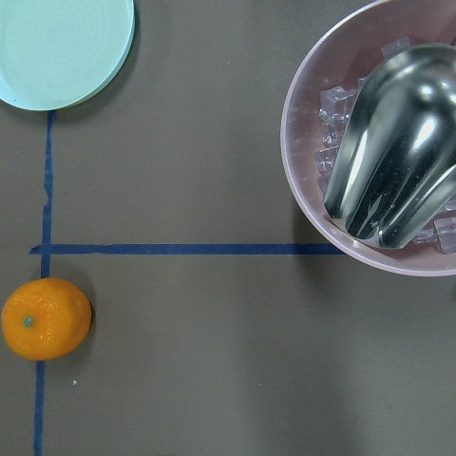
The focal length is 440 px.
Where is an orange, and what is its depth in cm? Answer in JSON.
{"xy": [46, 318], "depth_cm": 38.6}
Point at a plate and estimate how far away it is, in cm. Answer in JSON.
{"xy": [43, 54], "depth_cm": 46.0}
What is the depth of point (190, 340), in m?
0.418
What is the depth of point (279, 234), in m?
0.411
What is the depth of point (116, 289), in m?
0.434
